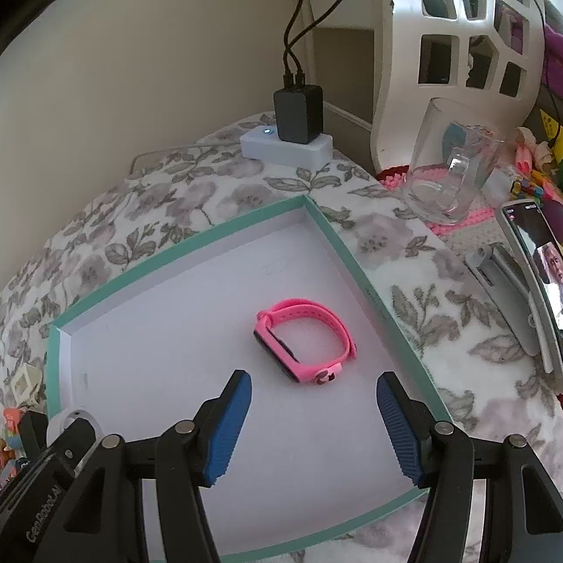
(1) What's the pink wristband at <290, 309>'s width? Answer in m. Digits only.
Solution: 0.062
(2) Of the black plug adapter at <298, 104> and the white charger block at <262, 143>, which sits deeper in the scene?
Solution: white charger block
(3) How far are the white charger block at <262, 143> and the pink wristband at <290, 309> from each other? Answer in m. Digits only.
Solution: 0.229
(4) i need the depth for the pink wristband at <290, 309>
Answer in m. Digits only.
Solution: 0.179
